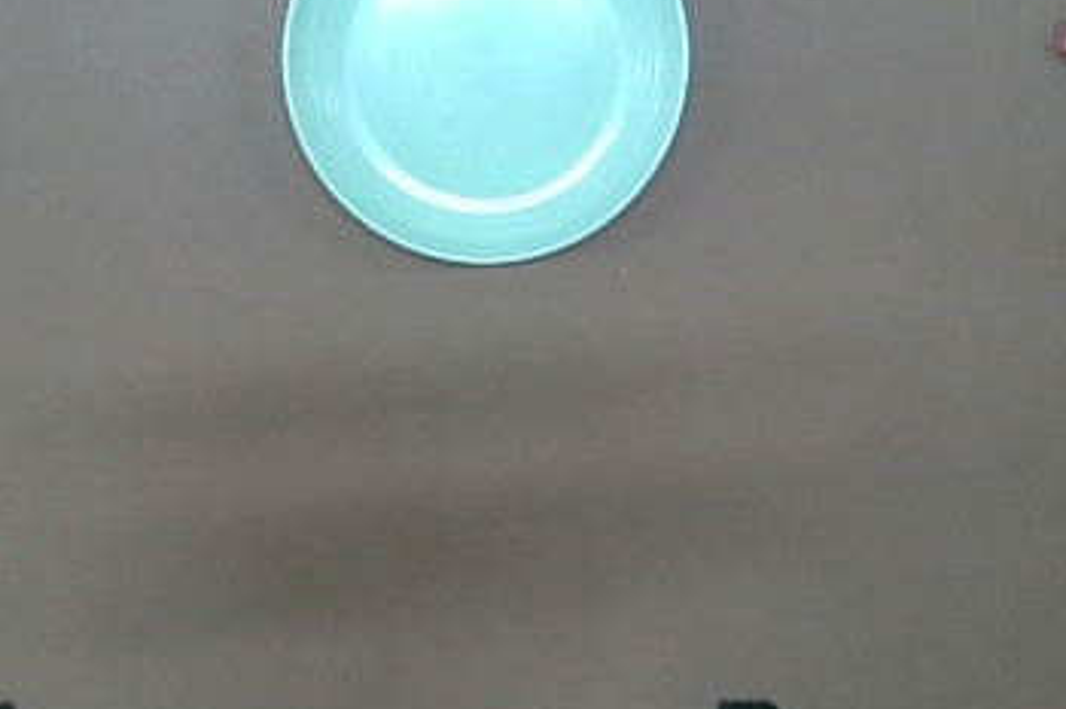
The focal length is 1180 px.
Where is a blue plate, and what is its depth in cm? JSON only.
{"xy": [485, 16], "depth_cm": 59.0}
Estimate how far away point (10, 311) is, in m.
0.616
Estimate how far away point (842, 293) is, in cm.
62.2
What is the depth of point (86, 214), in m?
0.608
